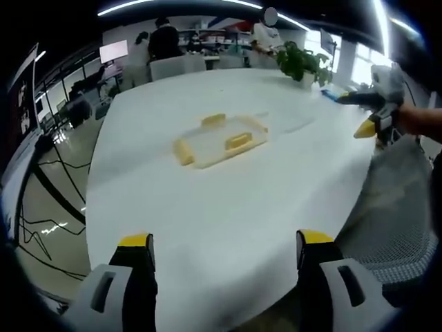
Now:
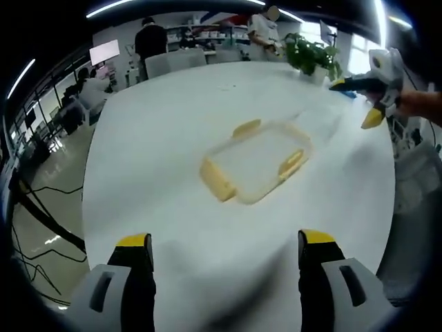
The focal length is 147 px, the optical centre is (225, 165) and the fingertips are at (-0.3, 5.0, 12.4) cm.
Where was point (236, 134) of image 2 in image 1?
[204, 124]
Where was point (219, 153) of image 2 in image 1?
[190, 138]
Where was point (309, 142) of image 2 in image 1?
[266, 134]
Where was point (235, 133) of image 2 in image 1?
[203, 123]
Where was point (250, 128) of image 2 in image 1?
[216, 121]
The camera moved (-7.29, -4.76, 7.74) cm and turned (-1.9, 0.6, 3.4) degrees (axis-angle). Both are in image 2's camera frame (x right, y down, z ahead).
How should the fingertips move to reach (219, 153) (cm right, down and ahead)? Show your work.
Match in image 1: (190, 138)
Lens distortion: small
With the camera's turn undone = (190, 138) rotated by (1.9, -0.6, -3.4) degrees = (186, 135)
Parallax in x = 186 - 219 = -33 px
Pixels from centre = 186 - 225 = -39 px
Depth = (focal length · move right - pixels from centre · move ahead) / parallax = (147 · (-7.29) - (-39) · 7.74) / (-33) = (-1071.63 - (-301.86)) / (-33) = -769.77 / (-33) = 23.3 cm
Right of the camera = (x - centre x) · depth / focal length = (219 - 225) · 23.3 / 147 = -1.0 cm
Down from the camera = (y - centre y) · depth / focal length = (153 - 165) · 23.3 / 147 = -1.9 cm
From the fingertips = (right, down, depth) - fingertips = (-1.0, -1.9, 23.3) - (-0.3, 5.0, 12.4) = (-0.7, -6.9, 10.9) cm
If I closed now, would that point be between the fingertips? no
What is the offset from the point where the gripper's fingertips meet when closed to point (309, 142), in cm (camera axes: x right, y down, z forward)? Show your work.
Match in image 1: (266, 134)
Lens distortion: too large to triangulate
Estimated depth ≈ 25.0 cm
Right of the camera ≈ 16.5 cm
Down from the camera ≈ -4.4 cm
From the fingertips = (right, down, depth) - fingertips = (16.5, -4.4, 25.0) - (-0.3, 5.0, 12.4) = (16.8, -9.4, 12.6) cm
If I closed now, would that point be between the fingertips? no
